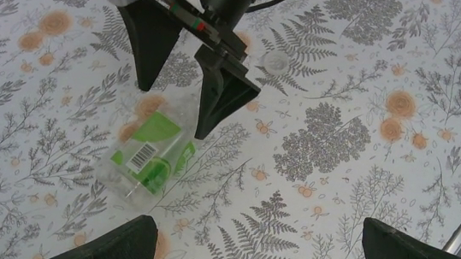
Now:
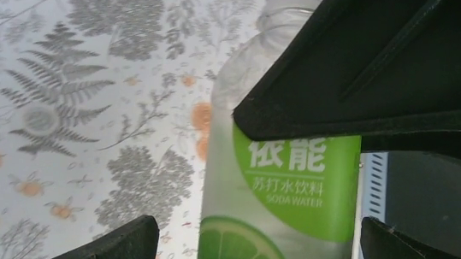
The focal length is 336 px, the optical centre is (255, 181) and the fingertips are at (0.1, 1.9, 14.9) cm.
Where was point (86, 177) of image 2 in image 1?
[288, 112]
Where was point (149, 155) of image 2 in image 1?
[339, 115]
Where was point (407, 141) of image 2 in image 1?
out of view
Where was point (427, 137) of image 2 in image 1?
out of view
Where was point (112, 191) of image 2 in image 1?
[301, 129]
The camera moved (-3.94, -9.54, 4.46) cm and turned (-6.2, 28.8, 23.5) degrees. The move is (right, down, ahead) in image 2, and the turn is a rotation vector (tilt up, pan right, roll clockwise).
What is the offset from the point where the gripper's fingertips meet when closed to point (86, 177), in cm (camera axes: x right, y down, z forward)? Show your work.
Match in image 1: (288, 112)
Lens distortion: small
With the camera's turn undone = (288, 112) rotated by (6.2, -28.8, -23.5) degrees = (69, 93)
Shift in y = 93 - 177 = -84 px
Pixels from centre = 93 - 181 = -88 px
Depth = (focal length * move down - pixels from centre * move ahead) / shift = (336 * (-9.54) - (-88) * 4.46) / (-84) = (-3205.44 - (-392.48)) / (-84) = -2812.96 / (-84) = 33.5 cm
Right of the camera = (x - centre x) * depth / focal length = (86 - 255) * 33.5 / 336 = -16.8 cm
Down from the camera = (y - centre y) * depth / focal length = (177 - 181) * 33.5 / 336 = -0.4 cm
Offset = (right, down, depth) - fingertips = (-16.8, -0.4, 33.5) - (0.1, 1.9, 14.9) = (-16.9, -2.3, 18.6) cm
Between the fingers? no
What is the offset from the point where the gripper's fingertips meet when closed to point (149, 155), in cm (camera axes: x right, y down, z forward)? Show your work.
Match in image 1: (339, 115)
Lens distortion: small
With the camera's turn undone = (339, 115) rotated by (6.2, -28.8, -23.5) degrees = (127, 81)
Shift in y = 81 - 155 = -74 px
Pixels from centre = 81 - 181 = -100 px
Depth = (focal length * move down - pixels from centre * move ahead) / shift = (336 * (-9.54) - (-100) * 4.46) / (-74) = (-3205.44 - (-446)) / (-74) = -2759.44 / (-74) = 37.3 cm
Right of the camera = (x - centre x) * depth / focal length = (149 - 255) * 37.3 / 336 = -11.8 cm
Down from the camera = (y - centre y) * depth / focal length = (155 - 181) * 37.3 / 336 = -2.9 cm
Offset = (right, down, depth) - fingertips = (-11.8, -2.9, 37.3) - (0.1, 1.9, 14.9) = (-11.9, -4.8, 22.4) cm
Between the fingers? no
